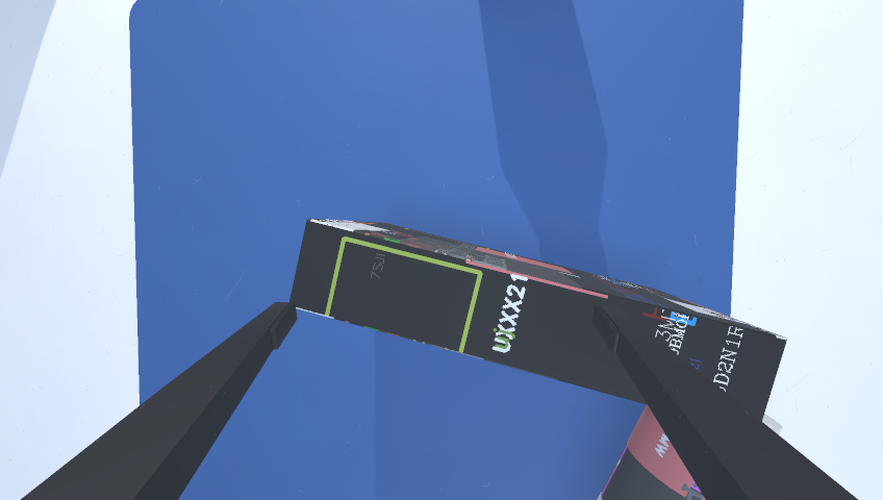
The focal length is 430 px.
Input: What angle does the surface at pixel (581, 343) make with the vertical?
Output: About 90 deg.
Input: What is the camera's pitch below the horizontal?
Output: About 82 deg.
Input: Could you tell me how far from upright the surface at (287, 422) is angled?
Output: About 90 deg.
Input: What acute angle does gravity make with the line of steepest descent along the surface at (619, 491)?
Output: About 16 deg.
